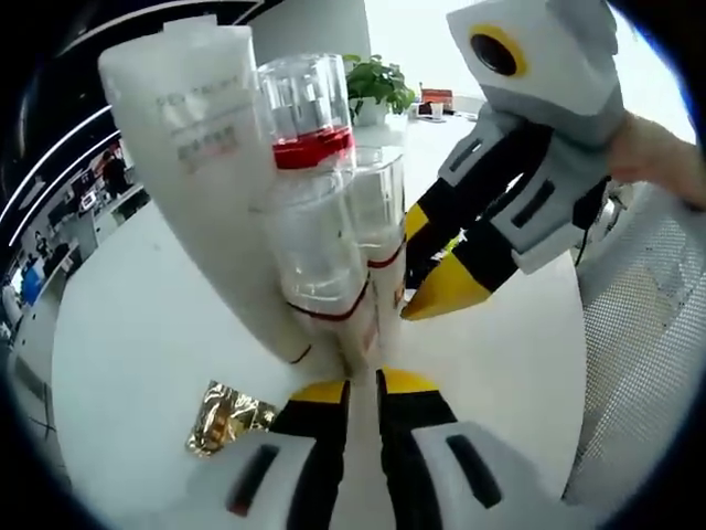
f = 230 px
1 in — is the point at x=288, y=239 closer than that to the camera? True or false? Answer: false
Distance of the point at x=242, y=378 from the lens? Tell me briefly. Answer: Around 5.5 in.
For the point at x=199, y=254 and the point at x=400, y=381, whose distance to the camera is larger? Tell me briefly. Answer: the point at x=400, y=381
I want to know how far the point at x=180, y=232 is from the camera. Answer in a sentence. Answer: The camera is 2.2 in from the point at x=180, y=232.
